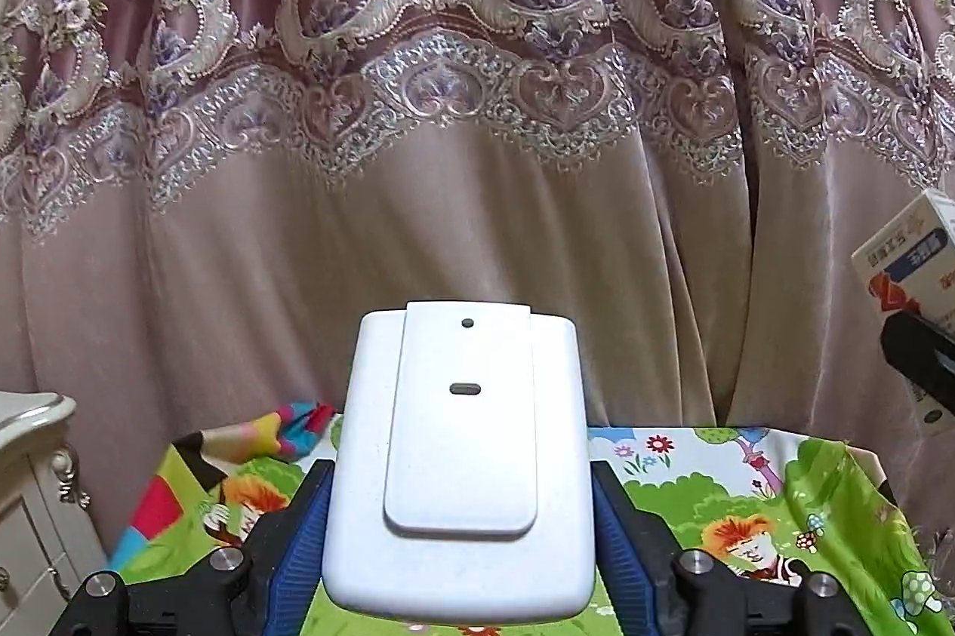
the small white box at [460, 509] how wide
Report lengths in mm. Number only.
59
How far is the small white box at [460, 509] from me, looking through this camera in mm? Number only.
95
